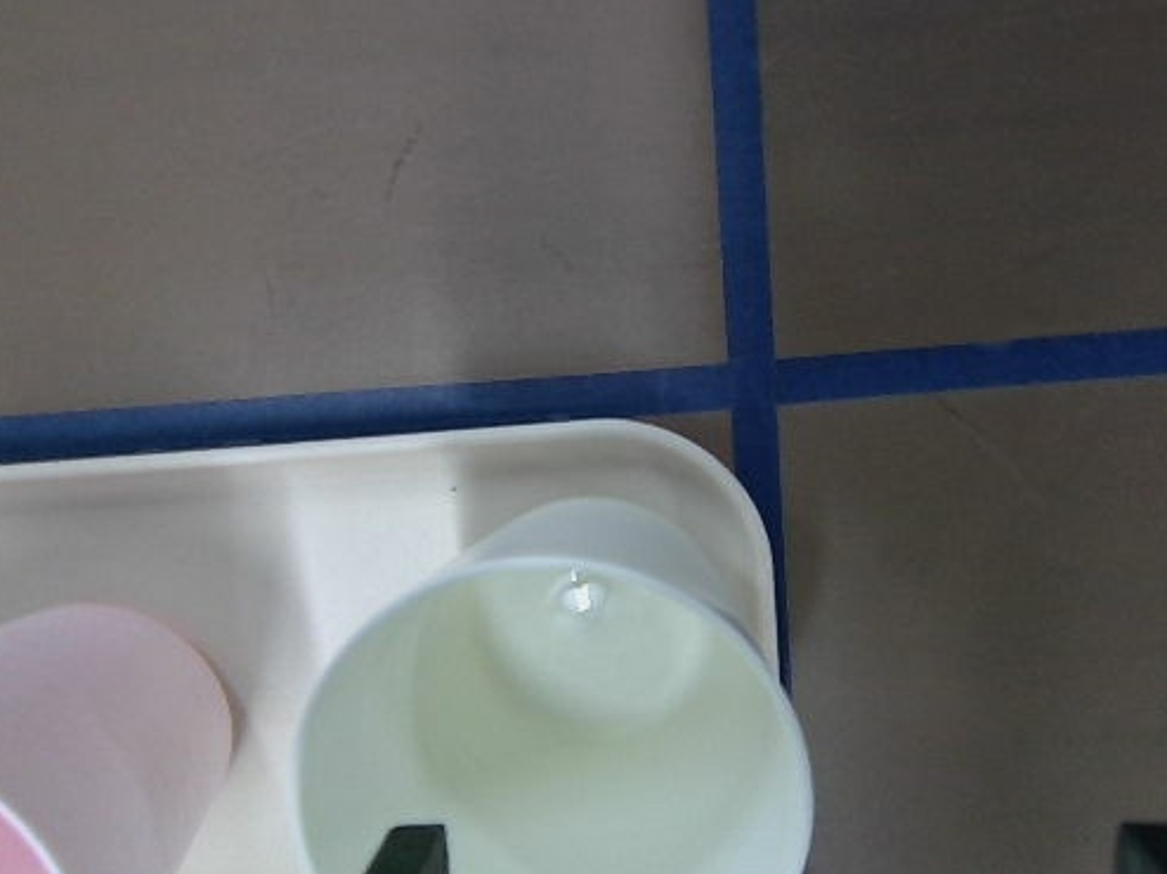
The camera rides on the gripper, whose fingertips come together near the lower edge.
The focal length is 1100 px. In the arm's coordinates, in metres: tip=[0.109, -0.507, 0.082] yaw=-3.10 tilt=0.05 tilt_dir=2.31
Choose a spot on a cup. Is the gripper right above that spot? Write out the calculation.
Cup: pixel (568, 702)
Going straight down, the gripper lands at: (787, 822)
Error right in the image ~ -0.042 m
Error up in the image ~ -0.009 m, after correcting for the viewing angle (in raw pixels, the point is above the landing spot)
Image right, in the arm's axes = (cos(yaw), sin(yaw)) = (cos(-3.10), sin(-3.10)) = (-0.999, -0.042)
Image up, in the arm's axes = (-sin(yaw), cos(yaw)) = (0.042, -0.999)
Move = error right * image right + error up * image up = -0.042 * (-0.999, -0.042) + (-0.009) * (0.042, -0.999) = (0.042, 0.011) m
Goal = tip + move = (0.109, -0.507) + (0.042, 0.011) = (0.151, -0.496) m
Length of the move = sqrt(0.042**2 + 0.011**2) = 0.043 m
Lined up (within 0.02 m)? 0.043 >= 0.02, so no
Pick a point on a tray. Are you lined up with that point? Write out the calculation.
Tray: pixel (268, 549)
Going straight down, the gripper lands at: (787, 822)
Error right in the image ~ -0.105 m
Error up in the image ~ 0.028 m
Image right, in the arm's axes = (cos(yaw), sin(yaw)) = (cos(-3.10), sin(-3.10)) = (-0.999, -0.042)
Image up, in the arm's axes = (-sin(yaw), cos(yaw)) = (0.042, -0.999)
Move = error right * image right + error up * image up = -0.105 * (-0.999, -0.042) + 0.028 * (0.042, -0.999) = (0.106, -0.024) m
Goal = tip + move = (0.109, -0.507) + (0.106, -0.024) = (0.215, -0.531) m
Length of the move = sqrt(0.106**2 + (-0.024)**2) = 0.109 m
Lined up (within 0.02 m)? 0.109 >= 0.02, so no
